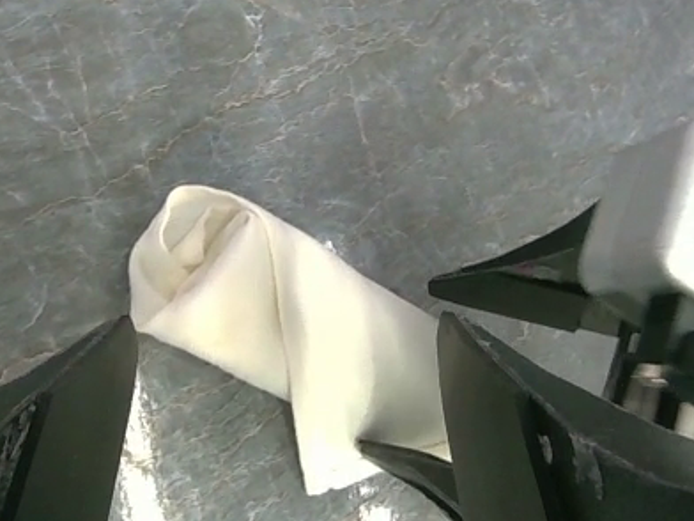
Prompt: What's the spacing between the jaw tips and the white cloth near (234, 287)?
Response: Looks like 10.0 cm.

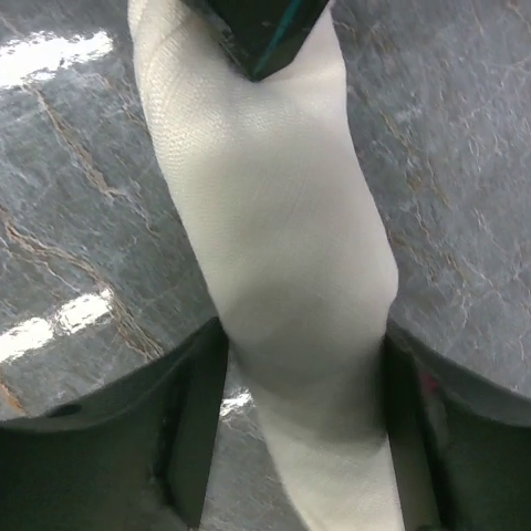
Prompt: What's the spacing between the jaw tips and the white cloth near (271, 196)?
Response: Looks like 5.2 cm.

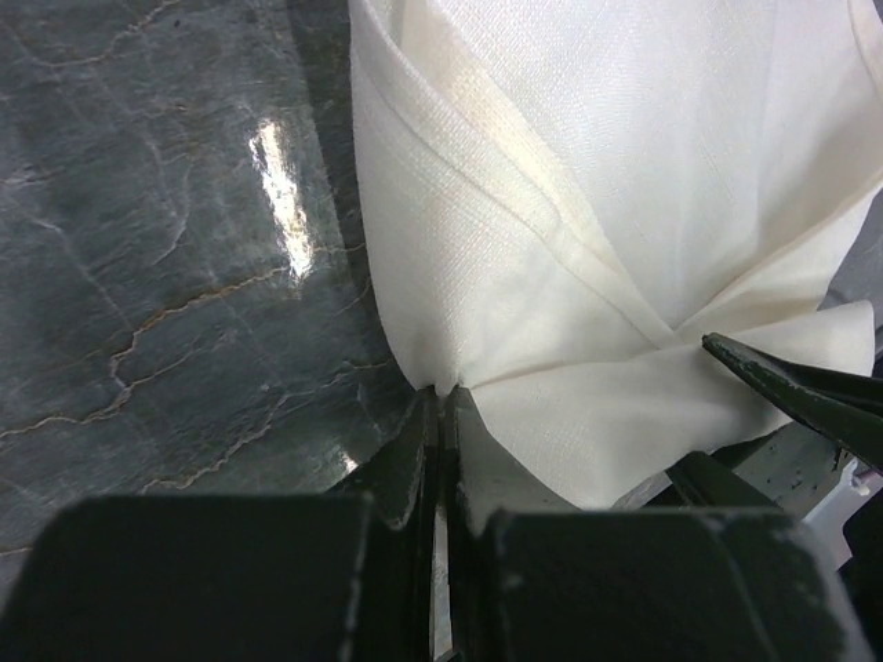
Prompt: What's the spacing between the jaw tips and the white cloth near (602, 185)?
Response: Looks like 8.0 cm.

